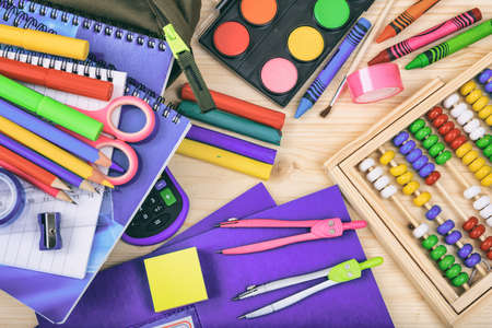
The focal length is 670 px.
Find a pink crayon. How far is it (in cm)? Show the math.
Position in the image: (428, 36)
Edge pixels: (369, 63), (480, 12)
Span in pixels = √((480 − 369)² + (63 − 12)²) = 122 px
Physical span ≈ 9.8 cm
Distance from the camera = focal length × physical span ÷ span in pixels = 670 × 9.8 ÷ 122 = 53.8 cm
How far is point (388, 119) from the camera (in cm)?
52.7
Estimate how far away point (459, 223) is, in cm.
54.1
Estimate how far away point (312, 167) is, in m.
0.541
